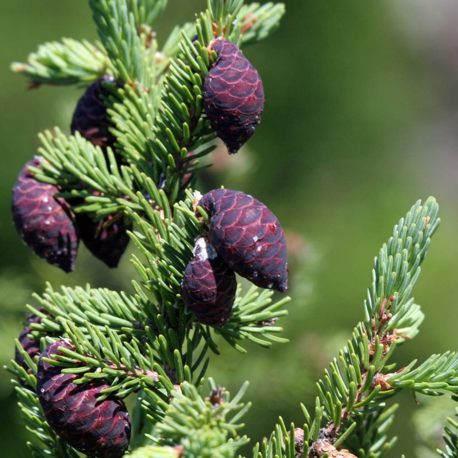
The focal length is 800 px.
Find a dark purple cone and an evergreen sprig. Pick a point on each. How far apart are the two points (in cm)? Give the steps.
Dark purple cone: pixel (232, 95), depth ≈ 16.7 cm
Evergreen sprig: pixel (65, 62), depth ≈ 22.0 cm
Difference across the image ≈ 4.9 cm
Depth difference = 22.0 - 16.7 = 5.3 cm
Total distance = √(difference across the image² + depth difference²) = √(4.9² + 5.3²) = 7.2 cm
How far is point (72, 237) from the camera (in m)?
0.19
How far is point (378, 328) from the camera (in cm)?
16.8
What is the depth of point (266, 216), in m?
0.16
